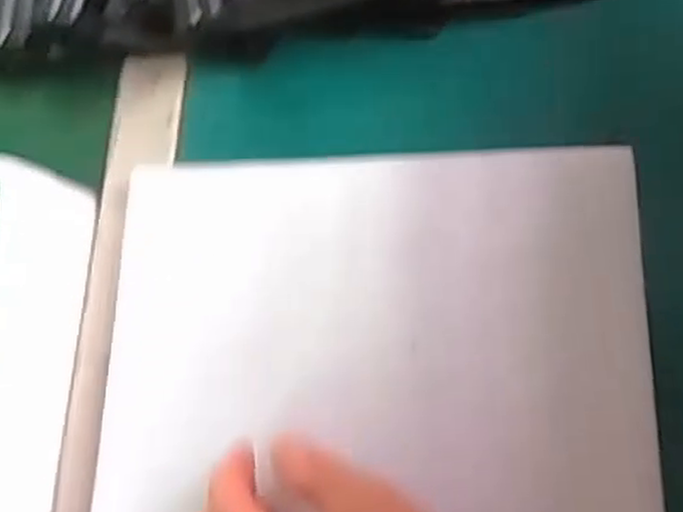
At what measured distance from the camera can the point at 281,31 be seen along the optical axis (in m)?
0.39

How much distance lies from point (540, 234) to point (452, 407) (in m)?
0.10

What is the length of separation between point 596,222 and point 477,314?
7.7 centimetres

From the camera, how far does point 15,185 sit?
394 millimetres

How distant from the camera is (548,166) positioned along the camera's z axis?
347mm

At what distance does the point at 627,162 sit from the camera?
336mm

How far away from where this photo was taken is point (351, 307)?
0.36 m

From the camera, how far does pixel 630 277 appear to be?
0.34m

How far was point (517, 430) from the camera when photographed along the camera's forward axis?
328mm

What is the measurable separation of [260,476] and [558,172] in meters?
0.20

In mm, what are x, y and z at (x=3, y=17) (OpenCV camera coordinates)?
(-191, -141, 437)

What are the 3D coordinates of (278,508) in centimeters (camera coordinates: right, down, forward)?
(-2.2, 10.1, 31.5)

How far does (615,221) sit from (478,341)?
9.2 centimetres

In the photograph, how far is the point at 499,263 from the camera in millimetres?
352

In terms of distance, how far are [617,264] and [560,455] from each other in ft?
0.31

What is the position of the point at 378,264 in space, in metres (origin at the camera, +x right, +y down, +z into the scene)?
(0.021, 0.004, 0.363)

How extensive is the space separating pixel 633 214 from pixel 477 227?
0.264 feet

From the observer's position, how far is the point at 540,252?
1.144 feet
